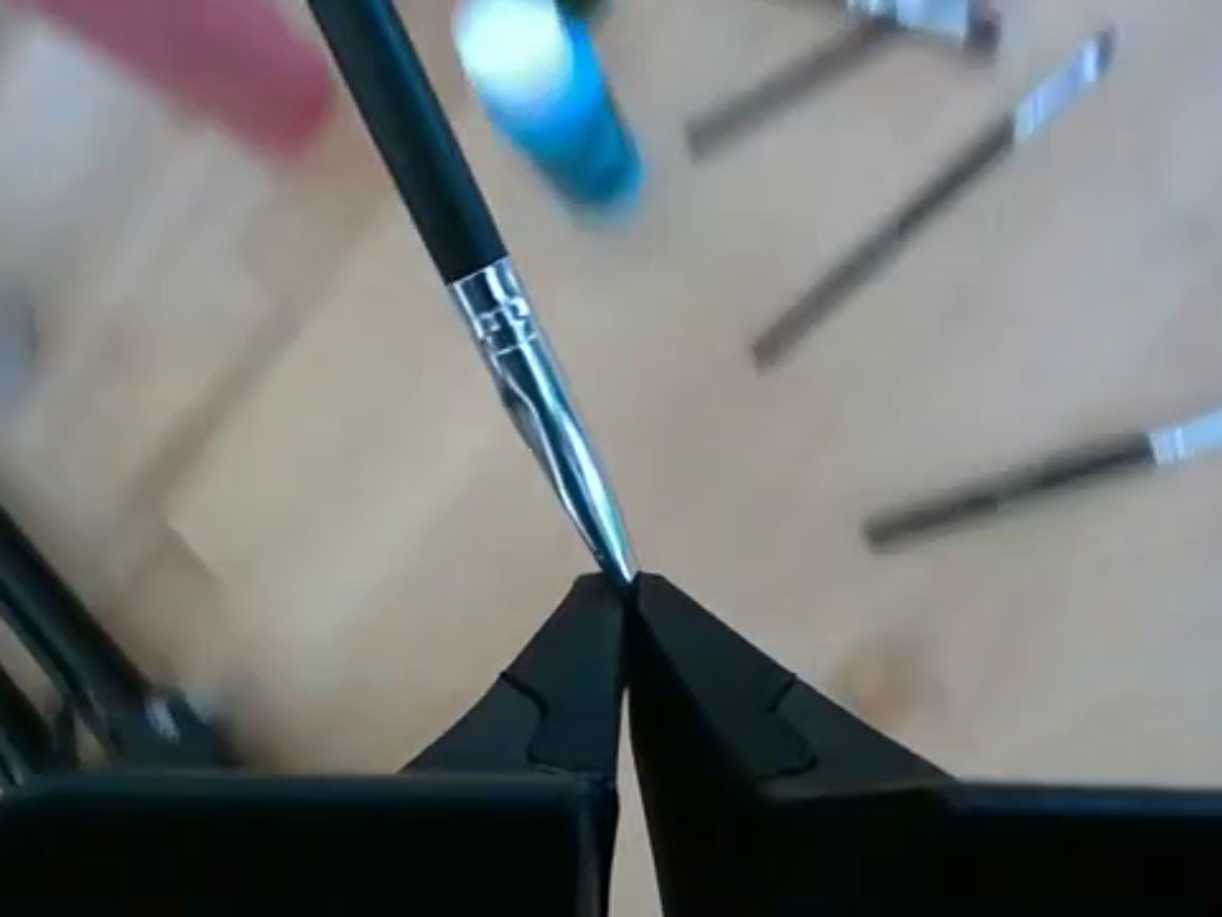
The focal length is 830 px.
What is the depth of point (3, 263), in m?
0.38
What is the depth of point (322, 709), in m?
0.33
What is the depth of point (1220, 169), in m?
0.24
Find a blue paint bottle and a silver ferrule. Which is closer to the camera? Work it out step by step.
Blue paint bottle: at (528, 54), depth: about 20.2 cm
Silver ferrule: at (490, 296), depth: about 9.7 cm
Depths: 9.7 < 20.2
Closer to the camera: silver ferrule
